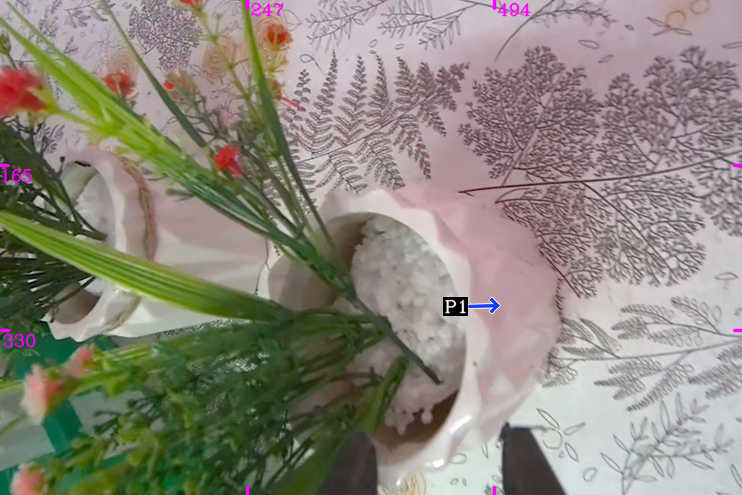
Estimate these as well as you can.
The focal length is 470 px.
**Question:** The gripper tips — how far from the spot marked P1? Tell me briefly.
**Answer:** The gap from the gripper tips to the spot marked P1 is around 0.054 m.

